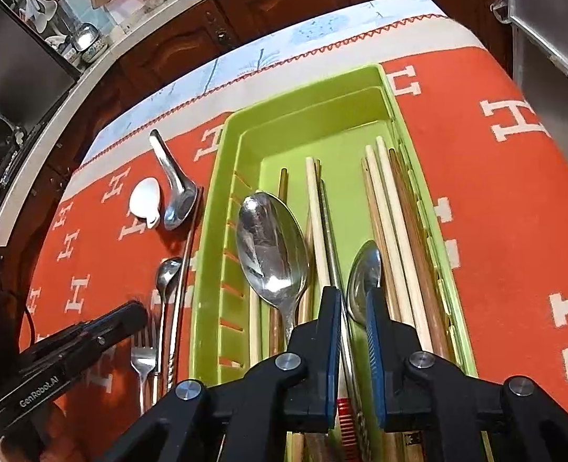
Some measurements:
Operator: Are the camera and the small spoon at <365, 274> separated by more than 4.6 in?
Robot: Yes
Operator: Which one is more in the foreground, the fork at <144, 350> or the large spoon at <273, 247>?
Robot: large spoon
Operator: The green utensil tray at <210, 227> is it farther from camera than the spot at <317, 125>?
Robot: No
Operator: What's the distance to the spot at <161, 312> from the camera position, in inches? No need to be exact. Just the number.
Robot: 9
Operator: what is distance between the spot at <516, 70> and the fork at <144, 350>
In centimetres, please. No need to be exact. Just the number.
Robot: 102
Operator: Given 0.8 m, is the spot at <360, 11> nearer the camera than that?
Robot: Yes
